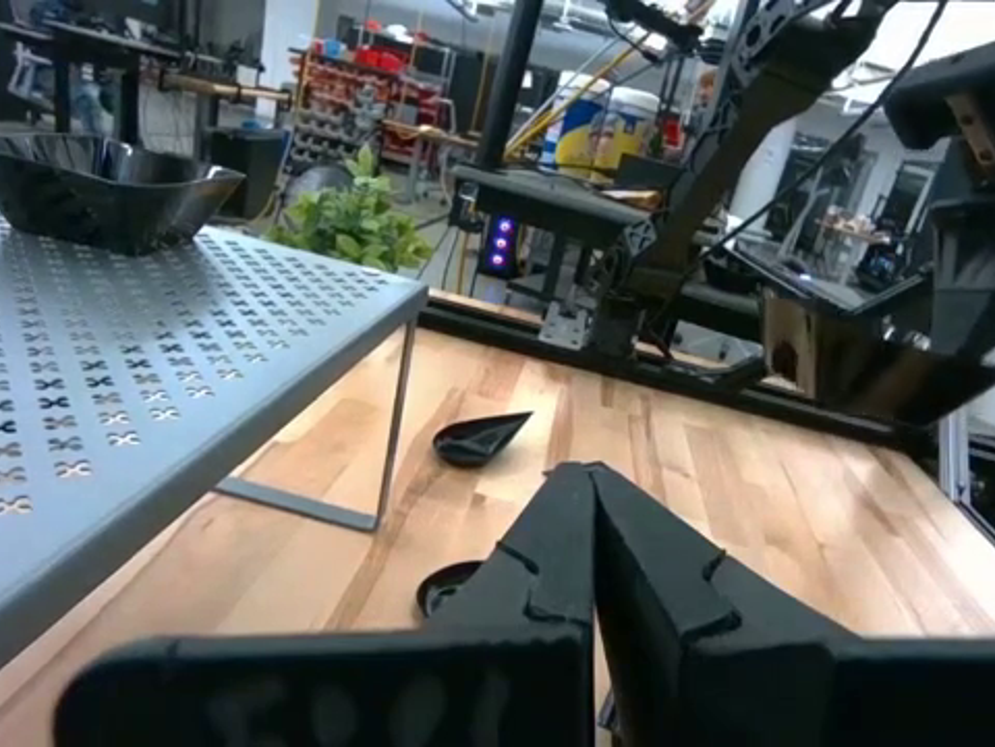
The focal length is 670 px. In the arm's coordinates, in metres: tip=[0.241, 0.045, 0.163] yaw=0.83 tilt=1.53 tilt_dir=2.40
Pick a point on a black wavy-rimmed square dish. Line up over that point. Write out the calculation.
Black wavy-rimmed square dish: at (90, 189)
Spot straight below the gripper: (541, 672)
Error right in the picture ≈ -0.202 m
Error up in the picture ≈ 0.195 m
Picture right, in the arm's axes = (cos(yaw), sin(yaw)) = (cos(0.83), sin(0.83)) = (0.675, 0.738)
Picture up, in the arm's axes = (-sin(yaw), cos(yaw)) = (-0.738, 0.675)
Move = error right × picture right + error up × picture up = -0.202 × (0.675, 0.738) + 0.195 × (-0.738, 0.675) = (-0.280, -0.017) m
Goal = tip + move = (0.241, 0.045) + (-0.280, -0.017) = (-0.039, 0.028) m
Distance to move = √((-0.280)² + (-0.017)²) = 0.281 m
Lined up already (within 0.02 m)? 0.281 ≥ 0.02, so no
